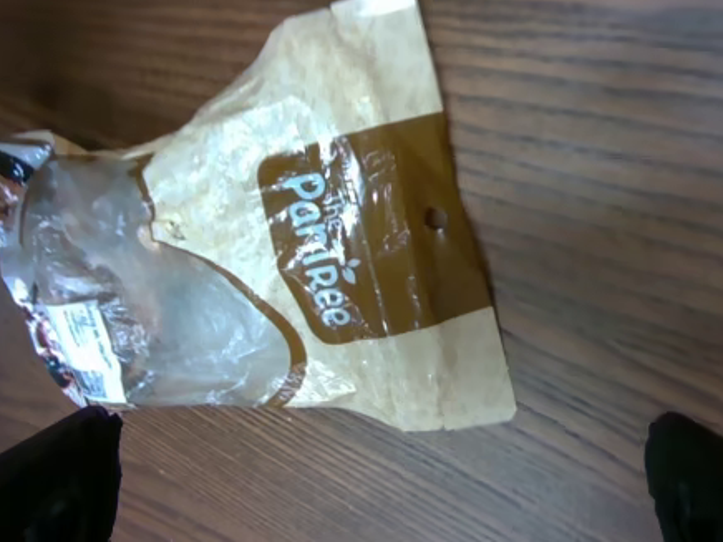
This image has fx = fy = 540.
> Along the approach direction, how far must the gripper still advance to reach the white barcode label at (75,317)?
122 mm
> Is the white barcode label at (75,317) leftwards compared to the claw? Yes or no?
yes
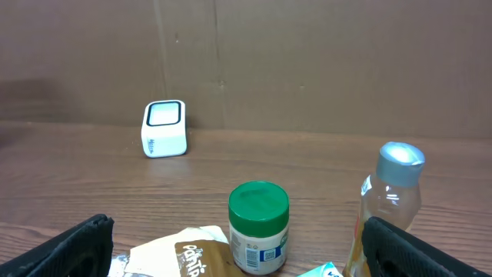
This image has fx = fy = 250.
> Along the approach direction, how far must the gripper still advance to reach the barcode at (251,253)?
108 mm
